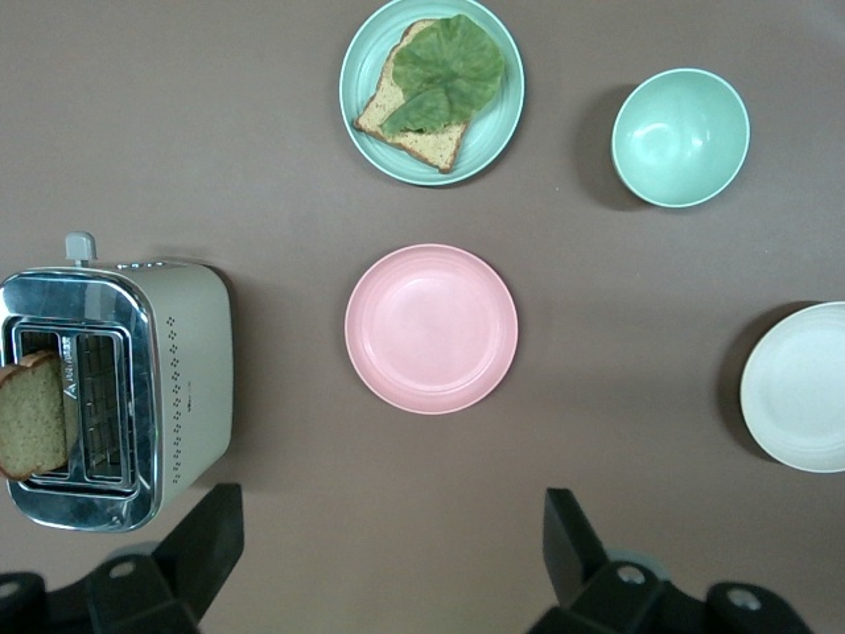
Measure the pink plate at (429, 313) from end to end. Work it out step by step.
True size ≈ 19.9 cm
Edges: (346, 329), (516, 329)
Size in the image = 516 − 346 = 170 px
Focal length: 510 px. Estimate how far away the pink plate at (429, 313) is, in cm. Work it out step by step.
Distance from the camera = focal length × true size ÷ size in the image = 510 × 19.9 ÷ 170 = 59.7 cm
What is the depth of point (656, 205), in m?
0.573
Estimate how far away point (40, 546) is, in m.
0.688
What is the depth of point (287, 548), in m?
0.666
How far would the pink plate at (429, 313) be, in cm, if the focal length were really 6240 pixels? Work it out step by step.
Distance from the camera = focal length × true size ÷ size in the image = 6240 × 19.9 ÷ 170 = 730.4 cm
